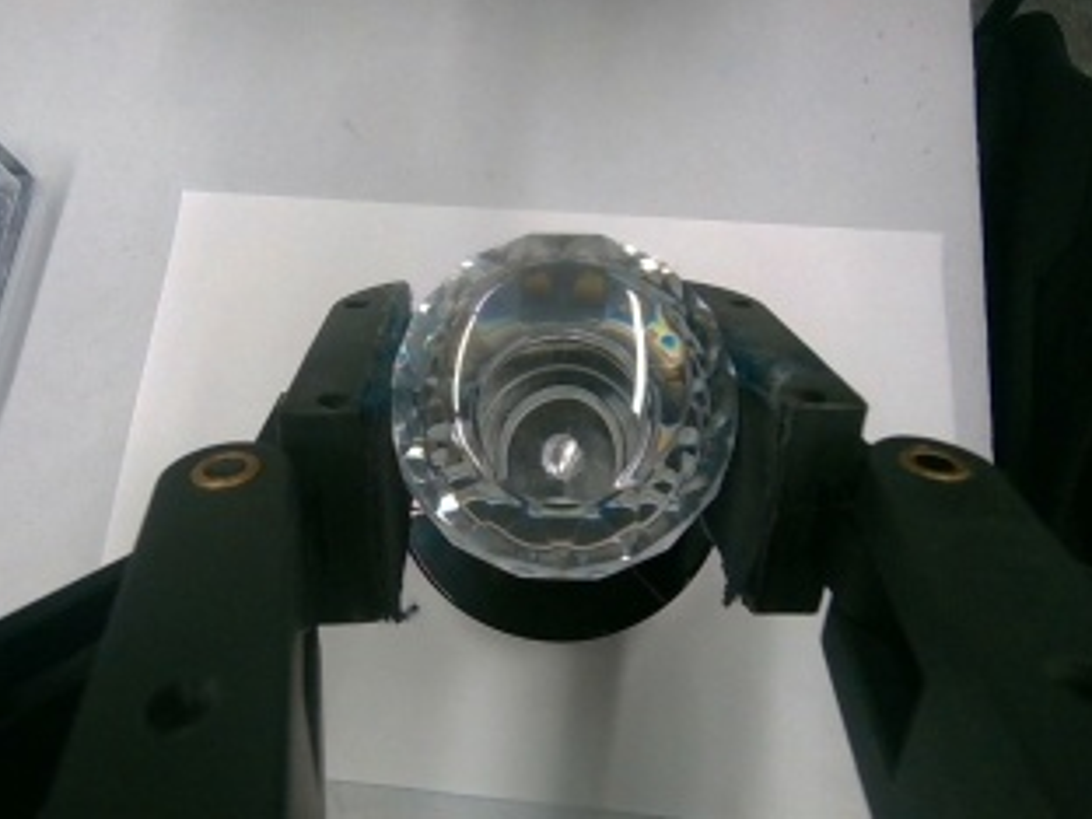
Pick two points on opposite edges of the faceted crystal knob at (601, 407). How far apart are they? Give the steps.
Physical span ≈ 3.4 cm
Endpoints: (393, 407), (733, 407)
Span in the image = 733 - 393 = 340 px
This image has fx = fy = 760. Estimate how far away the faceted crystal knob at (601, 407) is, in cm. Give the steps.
Distance = focal length · physical span / span in the image = 760 · 3.4 / 340 = 7.6 cm
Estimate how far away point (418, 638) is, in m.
0.128
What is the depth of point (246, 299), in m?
0.146
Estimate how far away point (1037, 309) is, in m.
0.182
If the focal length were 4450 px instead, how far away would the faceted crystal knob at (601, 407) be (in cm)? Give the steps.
Distance = focal length · physical span / span in the image = 4450 · 3.4 / 340 = 44.5 cm
